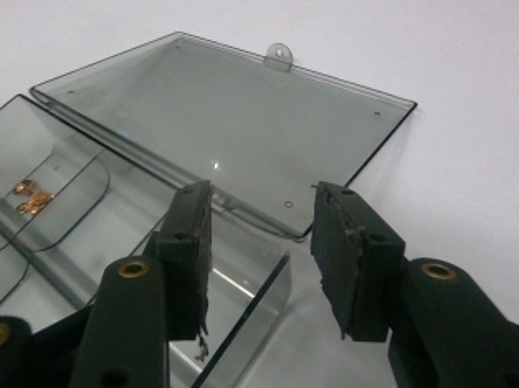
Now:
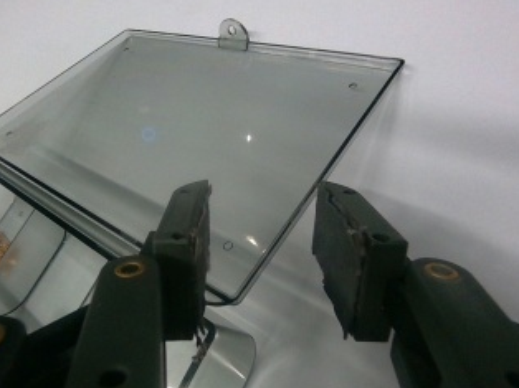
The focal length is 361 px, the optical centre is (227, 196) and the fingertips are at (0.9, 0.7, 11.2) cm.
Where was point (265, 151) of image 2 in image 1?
[299, 150]
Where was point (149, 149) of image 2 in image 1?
[192, 132]
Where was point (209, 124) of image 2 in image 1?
[250, 122]
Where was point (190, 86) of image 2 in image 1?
[236, 89]
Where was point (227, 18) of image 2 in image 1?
[277, 43]
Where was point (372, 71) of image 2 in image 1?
[392, 107]
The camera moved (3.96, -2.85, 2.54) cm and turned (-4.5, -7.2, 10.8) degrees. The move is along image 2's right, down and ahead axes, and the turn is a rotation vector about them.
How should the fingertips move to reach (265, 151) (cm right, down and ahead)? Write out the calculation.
Match in image 1: (299, 150)
Lens distortion: small
With the camera's turn undone = (299, 150) rotated by (4.5, 7.2, -10.8) degrees = (336, 101)
Disparity in x = 336 - 265 = 71 px
Pixels from centre = 336 - 227 = 109 px
Depth = (focal length · move right - pixels from centre · move ahead) / disparity = (361 · 3.96 - 109 · 2.54) / 71 = (1429.56 - 276.86) / 71 = 1152.7 / 71 = 16.2 cm
Right of the camera = (x - centre x) · depth / focal length = (265 - 227) · 16.2 / 361 = 1.7 cm
Down from the camera = (y - centre y) · depth / focal length = (151 - 196) · 16.2 / 361 = -2.0 cm
From the fingertips = (right, down, depth) - fingertips = (1.7, -2.0, 16.2) - (0.9, 0.7, 11.2) = (0.8, -2.7, 5.0) cm
Would closing now pinch that exact spot? no
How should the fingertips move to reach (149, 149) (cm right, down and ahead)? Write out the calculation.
Match in image 1: (192, 132)
Lens distortion: small
With the camera's turn undone = (192, 132) rotated by (4.5, 7.2, -10.8) degrees = (223, 106)
Disparity in x = 223 - 149 = 74 px
Pixels from centre = 223 - 227 = -4 px
Depth = (focal length · move right - pixels from centre · move ahead) / disparity = (361 · 3.96 - (-4) · 2.54) / 74 = (1429.56 - (-10.16)) / 74 = 1439.72 / 74 = 19.5 cm
Right of the camera = (x - centre x) · depth / focal length = (149 - 227) · 19.5 / 361 = -4.2 cm
Down from the camera = (y - centre y) · depth / focal length = (149 - 196) · 19.5 / 361 = -2.5 cm
From the fingertips = (right, down, depth) - fingertips = (-4.2, -2.5, 19.5) - (0.9, 0.7, 11.2) = (-5.1, -3.2, 8.3) cm
Would closing now pinch that exact spot? no
